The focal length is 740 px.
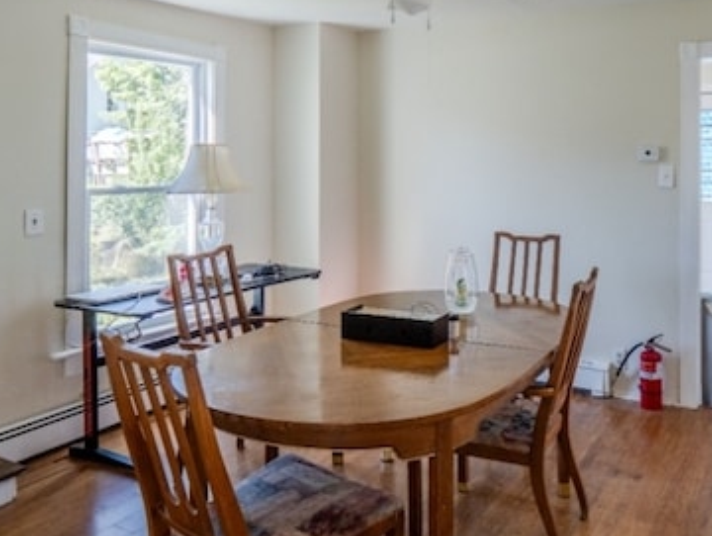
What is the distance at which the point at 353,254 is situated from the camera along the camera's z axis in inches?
207

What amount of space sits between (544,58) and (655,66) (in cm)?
67

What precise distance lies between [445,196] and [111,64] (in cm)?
218

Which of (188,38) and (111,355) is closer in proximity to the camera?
(111,355)

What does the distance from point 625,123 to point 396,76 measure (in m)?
1.60

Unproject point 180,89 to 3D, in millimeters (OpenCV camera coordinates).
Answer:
(-1030, -1049, 4579)

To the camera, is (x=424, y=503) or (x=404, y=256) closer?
(x=424, y=503)

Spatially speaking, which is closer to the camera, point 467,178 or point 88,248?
point 88,248

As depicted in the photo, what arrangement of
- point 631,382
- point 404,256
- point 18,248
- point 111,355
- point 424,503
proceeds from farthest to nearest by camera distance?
point 404,256 → point 631,382 → point 18,248 → point 424,503 → point 111,355

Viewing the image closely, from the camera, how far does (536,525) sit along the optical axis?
2.78m

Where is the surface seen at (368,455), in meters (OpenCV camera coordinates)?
(0.07, 0.93, 3.58)

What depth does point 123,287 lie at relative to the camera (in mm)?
4058

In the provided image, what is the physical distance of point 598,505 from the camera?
9.61ft

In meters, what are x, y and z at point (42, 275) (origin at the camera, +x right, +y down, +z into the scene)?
(-1.53, 0.05, 3.77)

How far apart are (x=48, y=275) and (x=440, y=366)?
2372mm

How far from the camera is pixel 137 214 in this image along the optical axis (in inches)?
169

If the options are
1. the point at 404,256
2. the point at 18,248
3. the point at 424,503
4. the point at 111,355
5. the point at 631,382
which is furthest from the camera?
the point at 404,256

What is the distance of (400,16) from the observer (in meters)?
4.82

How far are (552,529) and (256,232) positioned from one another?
3.14 m

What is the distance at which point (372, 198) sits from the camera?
5.27 metres

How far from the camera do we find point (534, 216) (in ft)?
15.3

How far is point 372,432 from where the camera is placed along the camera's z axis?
176cm

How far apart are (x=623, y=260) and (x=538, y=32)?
149 cm
